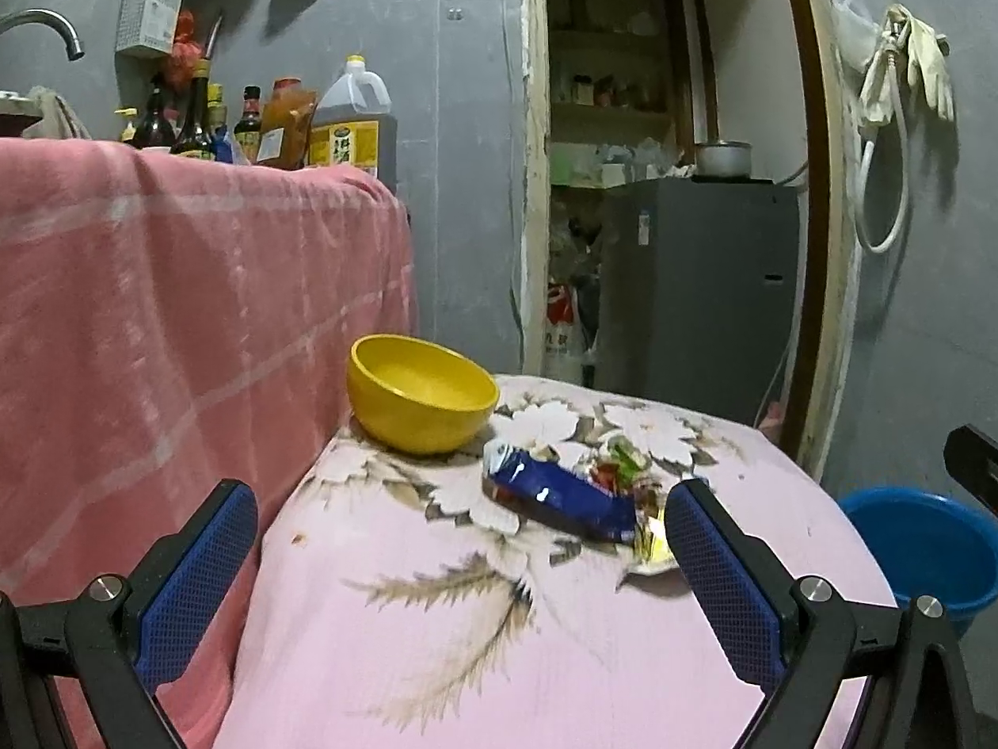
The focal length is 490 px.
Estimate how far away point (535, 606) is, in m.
0.244
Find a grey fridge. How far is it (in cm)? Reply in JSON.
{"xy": [697, 273], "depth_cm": 118.9}
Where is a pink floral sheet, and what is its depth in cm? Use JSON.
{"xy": [442, 660], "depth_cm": 20.7}
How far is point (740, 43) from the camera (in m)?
1.345
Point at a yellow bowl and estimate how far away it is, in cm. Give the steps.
Position in the image: (406, 406)
Edges: (346, 368), (484, 423)
Apparent span = √((484 - 346)² + (423 - 368)²) = 149 px
Physical span ≈ 12.3 cm
Depth = focal length · physical span / apparent span = 490 · 12.3 / 149 = 40.4 cm
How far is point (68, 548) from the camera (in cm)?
12.9
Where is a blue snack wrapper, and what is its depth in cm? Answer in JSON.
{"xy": [542, 491], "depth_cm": 32.9}
